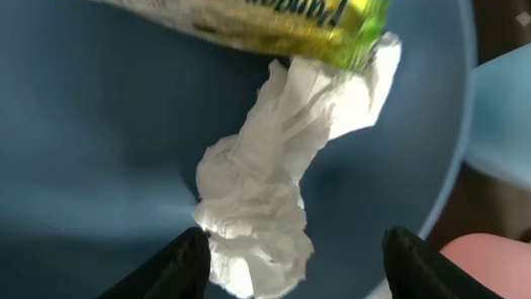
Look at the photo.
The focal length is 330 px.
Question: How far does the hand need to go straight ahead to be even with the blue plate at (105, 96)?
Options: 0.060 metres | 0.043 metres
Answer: 0.060 metres

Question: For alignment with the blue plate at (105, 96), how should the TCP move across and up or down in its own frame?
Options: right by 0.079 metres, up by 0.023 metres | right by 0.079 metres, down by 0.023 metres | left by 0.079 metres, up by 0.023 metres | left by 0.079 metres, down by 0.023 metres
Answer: left by 0.079 metres, up by 0.023 metres

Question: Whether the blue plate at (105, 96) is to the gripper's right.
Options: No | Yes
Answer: No

